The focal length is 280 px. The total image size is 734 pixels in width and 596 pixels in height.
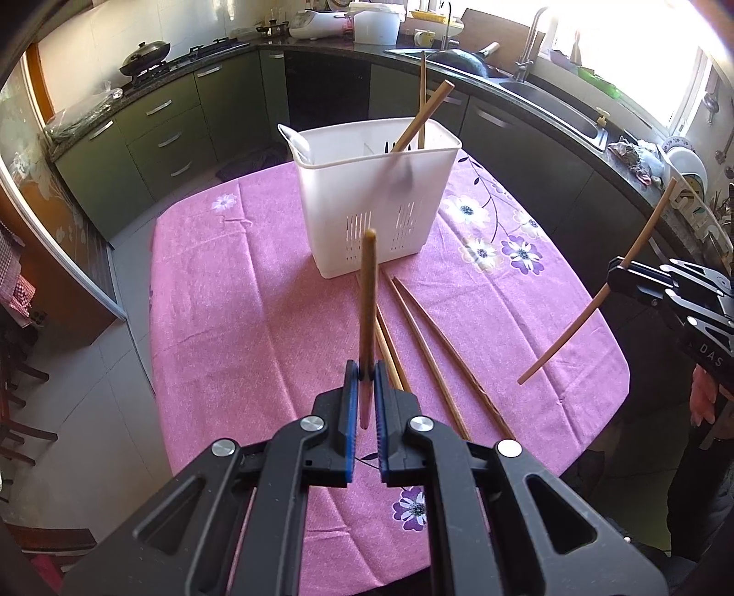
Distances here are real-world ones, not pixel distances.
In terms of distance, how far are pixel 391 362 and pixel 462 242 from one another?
0.651 ft

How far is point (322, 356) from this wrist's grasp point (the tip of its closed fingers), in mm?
159

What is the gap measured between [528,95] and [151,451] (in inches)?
80.62

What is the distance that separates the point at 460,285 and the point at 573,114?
1019mm

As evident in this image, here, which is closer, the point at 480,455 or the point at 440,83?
the point at 480,455

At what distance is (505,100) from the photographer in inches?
21.48

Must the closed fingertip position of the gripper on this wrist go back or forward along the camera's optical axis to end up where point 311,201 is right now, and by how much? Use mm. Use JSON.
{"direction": "forward", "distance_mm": 87}

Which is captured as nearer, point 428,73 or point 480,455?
point 480,455

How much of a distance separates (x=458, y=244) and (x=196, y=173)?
1740mm

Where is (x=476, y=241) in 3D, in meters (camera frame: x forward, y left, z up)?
(0.369, -0.157, 0.083)

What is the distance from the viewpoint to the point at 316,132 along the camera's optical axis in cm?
21.6

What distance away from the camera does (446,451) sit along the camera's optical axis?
6.8cm

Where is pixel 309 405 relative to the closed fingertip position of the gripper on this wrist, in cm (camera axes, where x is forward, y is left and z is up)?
(12.5, 5.2, -6.6)

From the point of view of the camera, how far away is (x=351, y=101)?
0.961 metres

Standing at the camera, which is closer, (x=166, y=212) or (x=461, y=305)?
(x=461, y=305)

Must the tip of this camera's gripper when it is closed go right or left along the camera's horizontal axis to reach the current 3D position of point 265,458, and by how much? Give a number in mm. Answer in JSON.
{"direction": "left", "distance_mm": 27}

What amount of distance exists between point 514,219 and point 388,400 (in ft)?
1.387

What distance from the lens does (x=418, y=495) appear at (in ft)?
0.708

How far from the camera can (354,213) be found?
24.5cm

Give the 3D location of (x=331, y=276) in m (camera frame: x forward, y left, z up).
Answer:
(0.321, 0.037, 0.027)

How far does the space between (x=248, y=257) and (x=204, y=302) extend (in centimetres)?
8.1

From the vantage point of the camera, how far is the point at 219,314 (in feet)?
0.978

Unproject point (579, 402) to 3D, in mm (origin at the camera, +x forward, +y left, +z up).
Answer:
(258, -268, -127)

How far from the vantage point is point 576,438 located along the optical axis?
0.774ft

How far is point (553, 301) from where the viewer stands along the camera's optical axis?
32.8 centimetres

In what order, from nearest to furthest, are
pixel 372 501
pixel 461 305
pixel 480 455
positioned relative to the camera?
pixel 480 455
pixel 372 501
pixel 461 305

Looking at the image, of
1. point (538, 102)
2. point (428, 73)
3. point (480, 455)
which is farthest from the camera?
point (538, 102)
